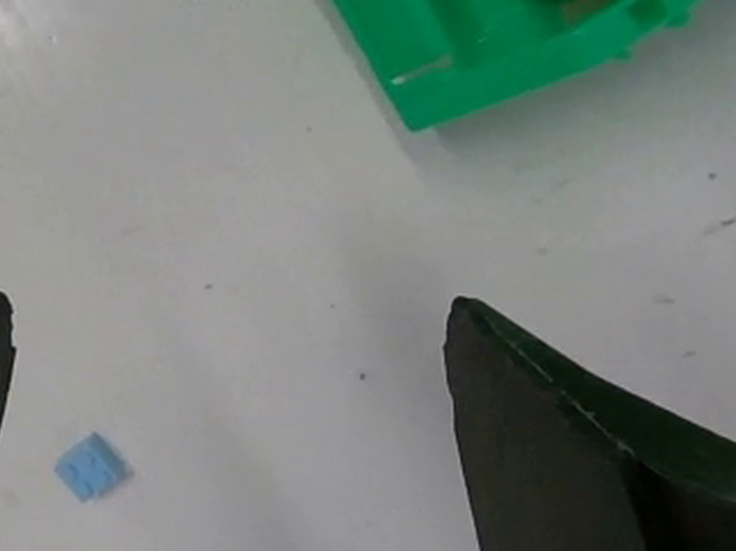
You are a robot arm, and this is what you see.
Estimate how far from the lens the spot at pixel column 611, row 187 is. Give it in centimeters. 29.1cm
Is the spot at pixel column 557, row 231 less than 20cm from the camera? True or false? false
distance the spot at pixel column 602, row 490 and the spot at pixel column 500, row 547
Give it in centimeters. 3.9cm
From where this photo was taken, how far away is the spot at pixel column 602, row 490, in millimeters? 85mm
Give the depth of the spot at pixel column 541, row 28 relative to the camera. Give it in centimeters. 22.9cm
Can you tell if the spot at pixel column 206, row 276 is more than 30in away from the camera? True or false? false
